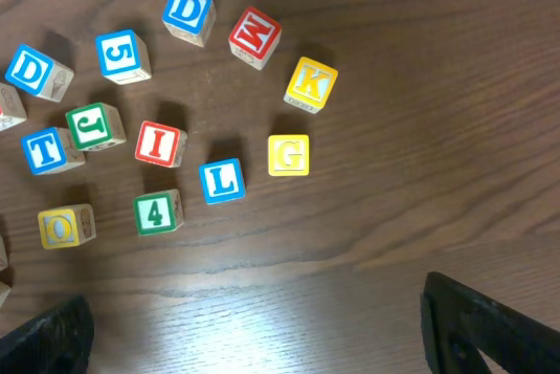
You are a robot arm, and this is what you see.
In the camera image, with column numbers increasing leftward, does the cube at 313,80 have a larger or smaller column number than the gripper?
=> Smaller.
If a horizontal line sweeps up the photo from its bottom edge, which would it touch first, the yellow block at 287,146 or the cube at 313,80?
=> The yellow block.
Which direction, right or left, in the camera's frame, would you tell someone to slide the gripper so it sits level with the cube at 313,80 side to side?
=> Right.
